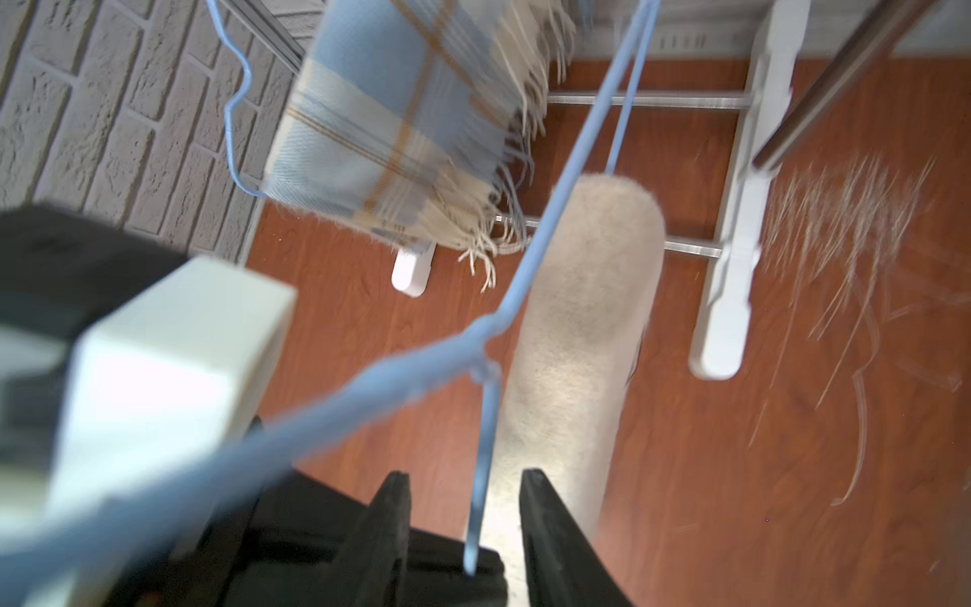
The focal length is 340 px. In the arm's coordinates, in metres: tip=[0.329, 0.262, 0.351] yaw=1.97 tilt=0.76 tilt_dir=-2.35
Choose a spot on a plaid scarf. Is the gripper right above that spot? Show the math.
Plaid scarf: pixel (394, 121)
Going straight down, the gripper lands at: (567, 408)
Gap right in the picture ≈ -0.102 m
Gap up in the picture ≈ 0.216 m
Picture right, in the arm's axes = (cos(yaw), sin(yaw)) = (cos(1.97), sin(1.97)) = (-0.389, 0.921)
Picture up, in the arm's axes = (-sin(yaw), cos(yaw)) = (-0.921, -0.389)
Move = gap right * picture right + gap up * picture up = -0.102 * (-0.389, 0.921) + 0.216 * (-0.921, -0.389) = (-0.159, -0.178) m
Goal = tip + move = (0.329, 0.262) + (-0.159, -0.178) = (0.170, 0.084) m
Distance to move = sqrt((-0.159)^2 + (-0.178)^2) = 0.239 m
Lined up (within 0.02 m)? 0.239 >= 0.02, so no
